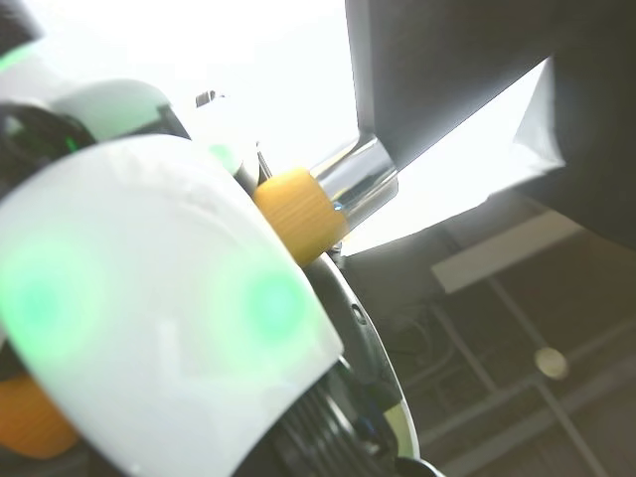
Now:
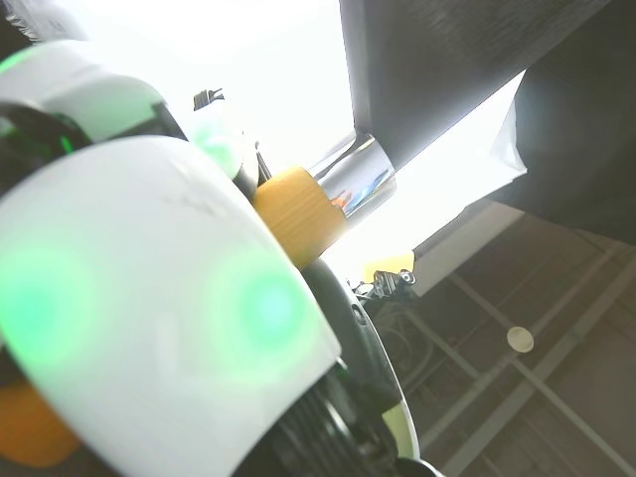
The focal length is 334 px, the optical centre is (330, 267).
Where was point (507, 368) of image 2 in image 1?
[529, 389]
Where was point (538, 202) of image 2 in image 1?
[582, 208]
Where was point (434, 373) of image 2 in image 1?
[449, 376]
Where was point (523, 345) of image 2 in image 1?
[552, 369]
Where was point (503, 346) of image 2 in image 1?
[530, 366]
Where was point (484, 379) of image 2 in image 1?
[500, 394]
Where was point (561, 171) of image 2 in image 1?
[616, 173]
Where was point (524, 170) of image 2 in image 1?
[560, 162]
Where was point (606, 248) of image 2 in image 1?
out of view
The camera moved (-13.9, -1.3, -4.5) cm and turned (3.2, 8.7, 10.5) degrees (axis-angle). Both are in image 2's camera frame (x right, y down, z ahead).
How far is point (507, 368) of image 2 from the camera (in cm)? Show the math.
In image 1: (529, 389)
Lens distortion: too large to triangulate
Depth by eye ≈ 223.1 cm
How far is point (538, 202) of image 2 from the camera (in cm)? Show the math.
In image 1: (582, 208)
Lens distortion: too large to triangulate
Depth by eye ≈ 98.0 cm
